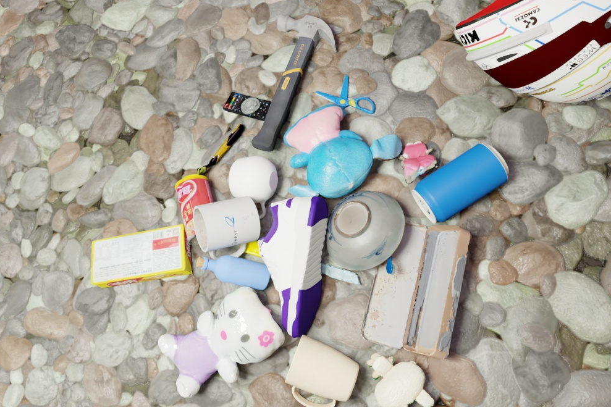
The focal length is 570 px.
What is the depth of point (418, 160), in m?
0.984
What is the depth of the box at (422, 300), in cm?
94.1
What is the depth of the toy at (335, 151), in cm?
104.1
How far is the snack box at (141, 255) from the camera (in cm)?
111.1
